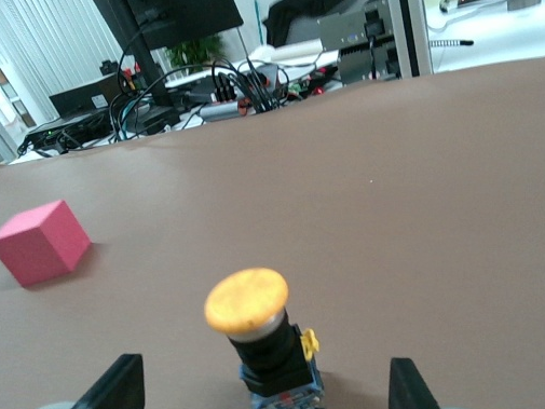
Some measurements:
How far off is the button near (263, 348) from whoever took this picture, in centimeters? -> 18.0 centimeters
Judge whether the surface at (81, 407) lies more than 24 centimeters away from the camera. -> nope
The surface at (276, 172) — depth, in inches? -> 19.3 inches
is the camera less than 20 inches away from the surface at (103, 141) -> nope
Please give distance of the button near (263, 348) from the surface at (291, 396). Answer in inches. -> 1.5 inches
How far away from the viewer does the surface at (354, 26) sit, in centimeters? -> 66.7 centimeters
